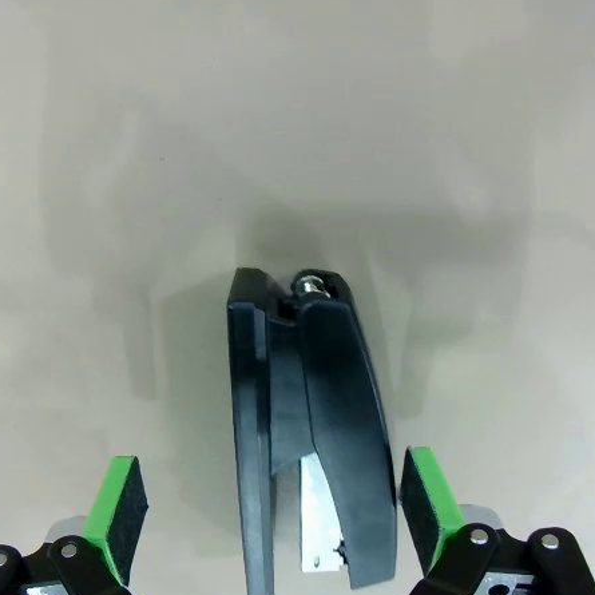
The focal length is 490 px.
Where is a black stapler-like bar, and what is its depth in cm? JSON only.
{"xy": [308, 408], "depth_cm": 12.7}
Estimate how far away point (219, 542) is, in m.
0.189
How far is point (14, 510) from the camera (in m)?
0.196
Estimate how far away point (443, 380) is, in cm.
15.4
